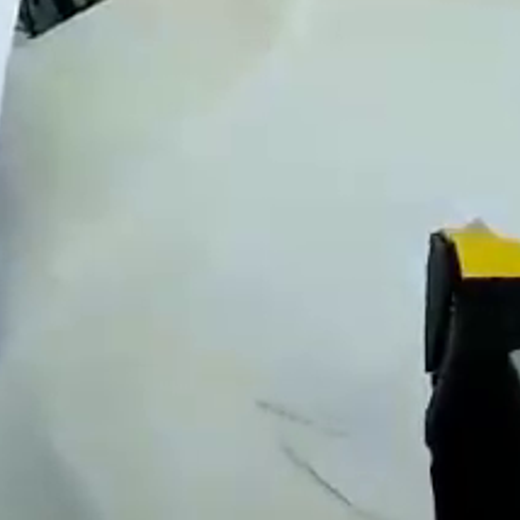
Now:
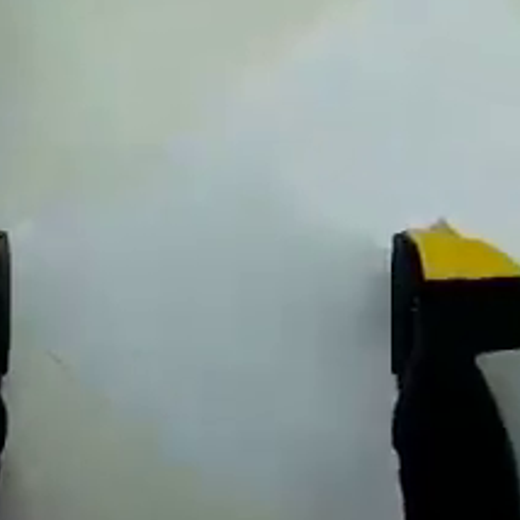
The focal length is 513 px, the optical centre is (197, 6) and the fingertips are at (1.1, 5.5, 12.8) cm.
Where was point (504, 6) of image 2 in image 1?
[379, 18]
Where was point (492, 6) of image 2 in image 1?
[368, 23]
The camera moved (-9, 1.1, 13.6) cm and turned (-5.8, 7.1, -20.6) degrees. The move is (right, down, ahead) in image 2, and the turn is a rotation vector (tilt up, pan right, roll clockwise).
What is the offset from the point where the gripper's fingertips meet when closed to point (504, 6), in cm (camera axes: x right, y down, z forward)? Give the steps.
Same point in image 1: (379, 18)
Lens distortion: too large to triangulate
Estimated depth: about 25.8 cm
Right of the camera: about 17.7 cm
Down from the camera: about 0.0 cm
From the fingertips = (right, down, depth) - fingertips = (17.7, 0.0, 25.8) - (1.1, 5.5, 12.8) = (16.6, -5.5, 13.0) cm
Is that point where the fingertips would close? no
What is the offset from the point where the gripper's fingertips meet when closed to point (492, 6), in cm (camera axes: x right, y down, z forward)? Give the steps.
Same point in image 1: (368, 23)
Lens distortion: too large to triangulate
Estimated depth: about 25.7 cm
Right of the camera: about 16.7 cm
Down from the camera: about 0.0 cm
From the fingertips = (right, down, depth) - fingertips = (16.7, 0.0, 25.7) - (1.1, 5.5, 12.8) = (15.6, -5.5, 12.9) cm
Is that point where the fingertips would close? no
